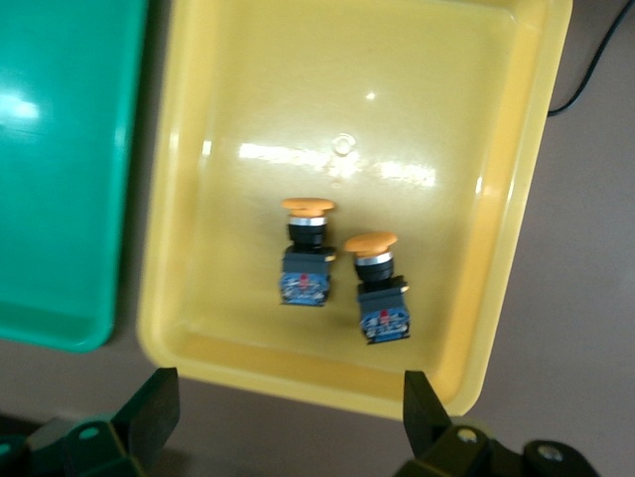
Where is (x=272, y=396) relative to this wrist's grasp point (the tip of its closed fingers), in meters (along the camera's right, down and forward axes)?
(-0.029, 0.071, 0.159)

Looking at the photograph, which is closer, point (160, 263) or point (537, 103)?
point (537, 103)

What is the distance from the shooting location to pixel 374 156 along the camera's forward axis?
11.52 inches

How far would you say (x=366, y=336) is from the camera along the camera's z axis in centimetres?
28.7

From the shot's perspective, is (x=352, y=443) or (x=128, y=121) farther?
(x=352, y=443)

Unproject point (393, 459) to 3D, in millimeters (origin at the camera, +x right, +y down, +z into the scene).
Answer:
(62, 184, 320)

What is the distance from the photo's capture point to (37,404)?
1.118 feet

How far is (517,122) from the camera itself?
265 millimetres

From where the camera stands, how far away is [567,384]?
30.1cm

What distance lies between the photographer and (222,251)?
1.024 feet

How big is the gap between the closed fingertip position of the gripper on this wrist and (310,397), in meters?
0.145

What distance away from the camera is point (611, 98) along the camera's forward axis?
0.275 metres

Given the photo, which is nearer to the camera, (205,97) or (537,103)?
(537,103)

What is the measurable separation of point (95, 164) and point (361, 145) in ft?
0.706

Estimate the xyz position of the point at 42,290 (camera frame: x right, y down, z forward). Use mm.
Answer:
(-240, 44, 328)

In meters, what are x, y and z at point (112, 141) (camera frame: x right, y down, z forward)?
(-0.167, -0.079, 0.307)

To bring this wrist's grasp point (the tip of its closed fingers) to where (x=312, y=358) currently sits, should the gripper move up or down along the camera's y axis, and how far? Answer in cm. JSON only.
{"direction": "down", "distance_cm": 3.7}

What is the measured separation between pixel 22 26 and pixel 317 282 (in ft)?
1.016

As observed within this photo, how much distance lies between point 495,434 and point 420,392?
23.9cm

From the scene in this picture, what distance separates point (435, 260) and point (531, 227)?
0.249 feet

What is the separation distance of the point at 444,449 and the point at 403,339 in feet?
0.707

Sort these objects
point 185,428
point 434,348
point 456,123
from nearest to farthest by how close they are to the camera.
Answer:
point 456,123 → point 434,348 → point 185,428

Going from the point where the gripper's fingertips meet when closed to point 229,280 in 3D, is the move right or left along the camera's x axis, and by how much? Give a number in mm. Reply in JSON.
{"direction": "left", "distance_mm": 63}

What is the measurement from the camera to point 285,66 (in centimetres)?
28.9

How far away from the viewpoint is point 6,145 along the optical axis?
31.5 centimetres

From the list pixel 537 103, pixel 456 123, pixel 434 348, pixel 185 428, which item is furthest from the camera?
pixel 185 428

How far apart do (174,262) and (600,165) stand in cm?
33.2
